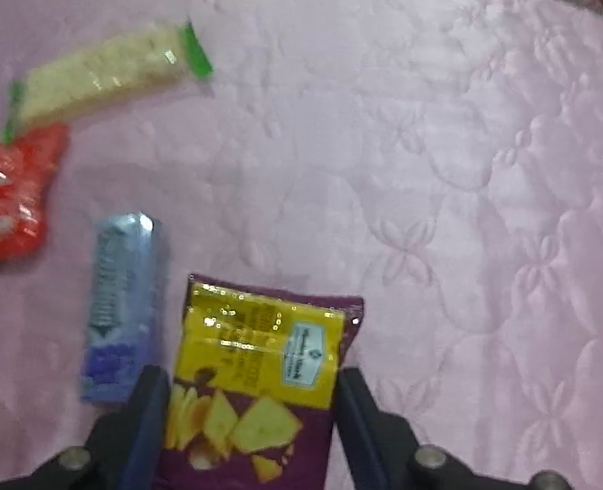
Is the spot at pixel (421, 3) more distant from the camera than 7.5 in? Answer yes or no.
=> Yes
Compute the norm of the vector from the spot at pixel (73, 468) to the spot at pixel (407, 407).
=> Approximately 4.9 in
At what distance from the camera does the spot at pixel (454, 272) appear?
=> Approximately 7.1 in
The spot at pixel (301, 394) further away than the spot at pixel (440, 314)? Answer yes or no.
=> No
